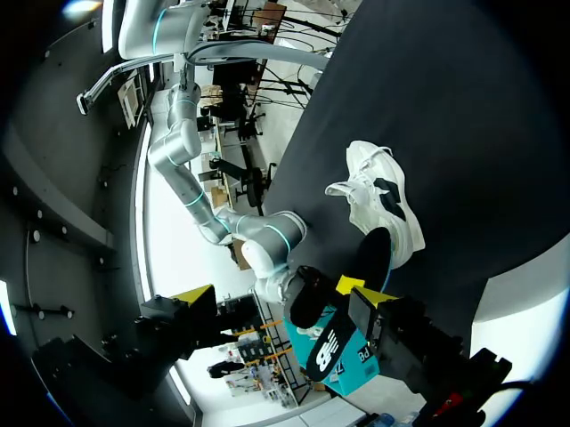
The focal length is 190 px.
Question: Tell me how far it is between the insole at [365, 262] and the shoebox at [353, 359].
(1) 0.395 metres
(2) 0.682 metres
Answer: 1

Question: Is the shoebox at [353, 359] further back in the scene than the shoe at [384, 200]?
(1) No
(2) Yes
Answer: 2

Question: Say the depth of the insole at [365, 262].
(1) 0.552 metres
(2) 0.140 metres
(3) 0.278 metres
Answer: 3

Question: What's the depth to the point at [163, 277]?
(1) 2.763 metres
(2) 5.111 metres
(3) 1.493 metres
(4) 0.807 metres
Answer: 1

